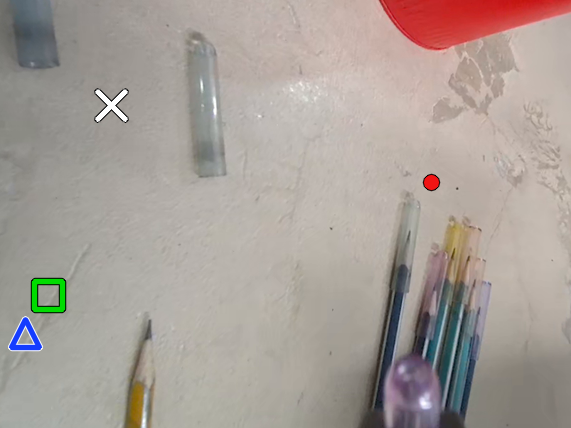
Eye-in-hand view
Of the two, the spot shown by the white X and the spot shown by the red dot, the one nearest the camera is the spot shown by the white X.
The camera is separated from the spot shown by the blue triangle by 17 centimeters.
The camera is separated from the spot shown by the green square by 17 centimeters.
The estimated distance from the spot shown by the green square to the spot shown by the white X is 6 centimeters.
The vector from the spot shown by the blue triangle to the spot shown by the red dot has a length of 19 centimeters.
